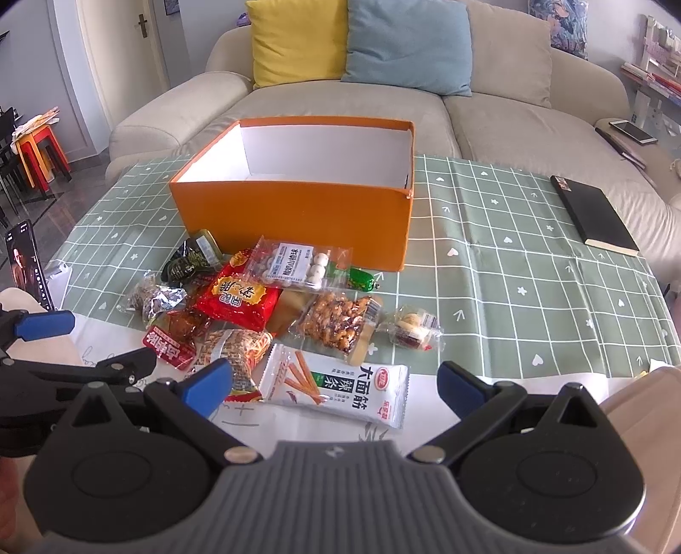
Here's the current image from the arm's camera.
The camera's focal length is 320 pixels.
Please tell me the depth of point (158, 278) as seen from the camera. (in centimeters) about 40.8 centimeters
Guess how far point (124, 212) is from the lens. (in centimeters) about 53.4 centimeters
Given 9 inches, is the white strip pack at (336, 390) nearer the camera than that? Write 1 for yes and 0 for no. 0
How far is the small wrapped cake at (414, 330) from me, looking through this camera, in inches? about 11.6 inches
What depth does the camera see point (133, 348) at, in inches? about 13.1 inches
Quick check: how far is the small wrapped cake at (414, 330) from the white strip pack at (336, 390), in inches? about 3.7 inches
